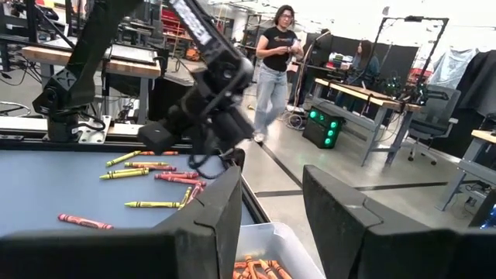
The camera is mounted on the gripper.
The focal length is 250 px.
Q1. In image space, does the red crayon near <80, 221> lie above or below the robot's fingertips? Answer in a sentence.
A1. The red crayon near <80, 221> appears below the robot's fingertips in the photo.

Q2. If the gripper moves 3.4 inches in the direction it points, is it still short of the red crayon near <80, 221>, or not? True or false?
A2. true

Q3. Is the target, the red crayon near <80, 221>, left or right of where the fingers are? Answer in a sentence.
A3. I'm going with left.

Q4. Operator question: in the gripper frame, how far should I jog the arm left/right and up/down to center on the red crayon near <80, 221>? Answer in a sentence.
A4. Move 10.3 inches to the left and 7.6 inches down.

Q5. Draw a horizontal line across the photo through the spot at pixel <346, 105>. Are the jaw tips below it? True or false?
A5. True.

